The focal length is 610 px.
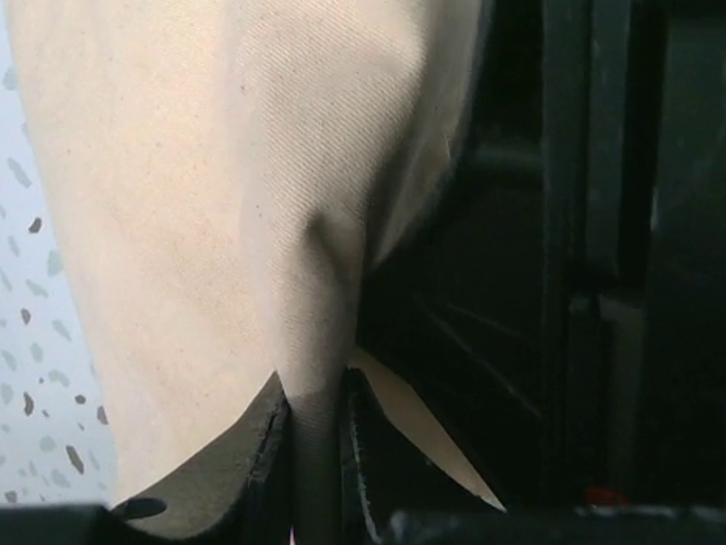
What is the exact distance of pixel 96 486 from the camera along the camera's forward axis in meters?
0.373

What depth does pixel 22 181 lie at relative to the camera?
30.9cm

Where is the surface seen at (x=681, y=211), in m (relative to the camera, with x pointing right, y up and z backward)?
(0.030, 0.006, -0.056)

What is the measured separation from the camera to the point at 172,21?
0.150 metres

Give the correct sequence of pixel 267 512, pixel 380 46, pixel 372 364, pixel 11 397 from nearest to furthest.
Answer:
1. pixel 267 512
2. pixel 380 46
3. pixel 372 364
4. pixel 11 397

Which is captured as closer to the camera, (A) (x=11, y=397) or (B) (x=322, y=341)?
(B) (x=322, y=341)

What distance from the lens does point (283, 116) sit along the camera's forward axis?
12.8cm

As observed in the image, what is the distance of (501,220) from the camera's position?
0.095 meters

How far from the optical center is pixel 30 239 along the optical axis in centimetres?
32.2

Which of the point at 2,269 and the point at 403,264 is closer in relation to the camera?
the point at 403,264

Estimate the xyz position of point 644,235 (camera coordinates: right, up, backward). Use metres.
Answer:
(0.030, 0.004, -0.065)

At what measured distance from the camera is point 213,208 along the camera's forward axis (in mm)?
154

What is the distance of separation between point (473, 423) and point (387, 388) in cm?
2.3

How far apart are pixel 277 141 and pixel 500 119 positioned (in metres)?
0.061

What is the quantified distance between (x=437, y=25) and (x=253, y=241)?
0.060 meters

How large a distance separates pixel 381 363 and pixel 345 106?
59mm

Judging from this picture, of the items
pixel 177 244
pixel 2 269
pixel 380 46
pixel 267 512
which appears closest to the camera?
pixel 267 512

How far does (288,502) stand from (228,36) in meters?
0.101

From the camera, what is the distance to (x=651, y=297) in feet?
0.205

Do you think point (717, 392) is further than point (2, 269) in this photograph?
No

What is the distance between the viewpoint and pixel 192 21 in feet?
0.478

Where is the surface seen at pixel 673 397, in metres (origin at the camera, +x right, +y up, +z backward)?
(0.034, -0.014, -0.066)
